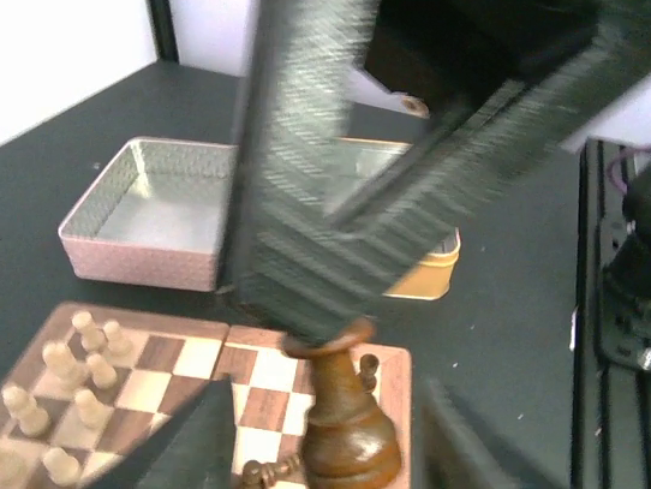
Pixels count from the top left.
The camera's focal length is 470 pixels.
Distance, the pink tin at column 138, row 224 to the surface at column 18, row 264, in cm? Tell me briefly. Just about 11.7 centimetres.
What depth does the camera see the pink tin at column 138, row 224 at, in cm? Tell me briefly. I'd estimate 49.5 centimetres.
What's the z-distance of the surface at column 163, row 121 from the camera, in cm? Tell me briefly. Depth: 66.8 centimetres.
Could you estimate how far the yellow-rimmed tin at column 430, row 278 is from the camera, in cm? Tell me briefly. Close to 41.9 centimetres.
